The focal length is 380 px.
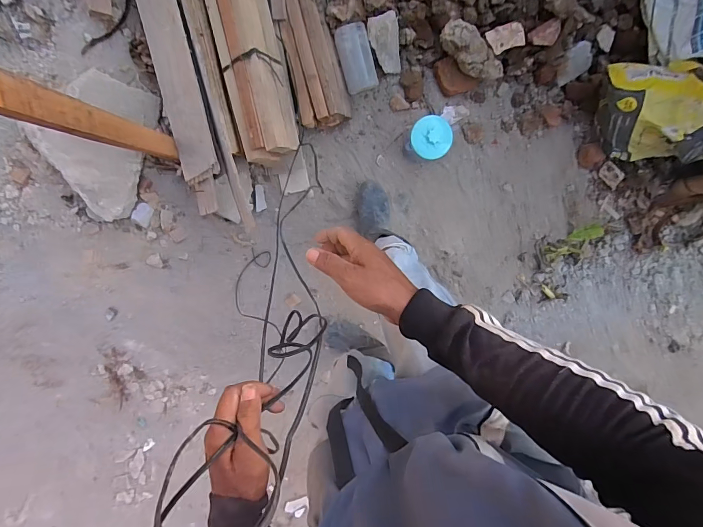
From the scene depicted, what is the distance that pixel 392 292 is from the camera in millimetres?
396

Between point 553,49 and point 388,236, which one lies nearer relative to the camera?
point 388,236

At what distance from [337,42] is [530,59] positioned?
0.59 m

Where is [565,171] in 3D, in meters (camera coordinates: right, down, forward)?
(0.720, -0.310, 1.279)

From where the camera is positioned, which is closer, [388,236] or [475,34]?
[388,236]

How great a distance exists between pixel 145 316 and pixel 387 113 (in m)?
1.01

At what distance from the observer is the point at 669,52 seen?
1.13 metres

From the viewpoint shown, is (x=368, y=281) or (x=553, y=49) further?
(x=553, y=49)

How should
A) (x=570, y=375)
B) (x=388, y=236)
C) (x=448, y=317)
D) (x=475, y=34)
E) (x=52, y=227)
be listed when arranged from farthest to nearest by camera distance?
(x=52, y=227) → (x=475, y=34) → (x=388, y=236) → (x=448, y=317) → (x=570, y=375)

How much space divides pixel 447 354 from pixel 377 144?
3.150ft

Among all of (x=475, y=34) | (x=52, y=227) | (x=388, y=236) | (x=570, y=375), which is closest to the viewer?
(x=570, y=375)

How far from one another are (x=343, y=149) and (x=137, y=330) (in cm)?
87.7

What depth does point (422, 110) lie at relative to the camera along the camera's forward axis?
1.20 meters

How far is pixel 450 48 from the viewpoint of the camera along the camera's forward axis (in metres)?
1.10

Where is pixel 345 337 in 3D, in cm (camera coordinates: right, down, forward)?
(-1.9, 24.1, 122.9)

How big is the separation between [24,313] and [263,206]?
0.82 metres

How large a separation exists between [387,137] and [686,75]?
840 mm

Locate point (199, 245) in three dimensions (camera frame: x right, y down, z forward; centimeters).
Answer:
(-49.1, -5.9, 121.9)

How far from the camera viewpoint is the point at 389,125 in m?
1.21

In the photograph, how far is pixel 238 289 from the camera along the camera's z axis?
4.023 feet

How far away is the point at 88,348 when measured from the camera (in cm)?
120.5

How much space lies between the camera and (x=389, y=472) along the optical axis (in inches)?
15.00

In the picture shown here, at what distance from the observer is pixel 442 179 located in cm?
123.2
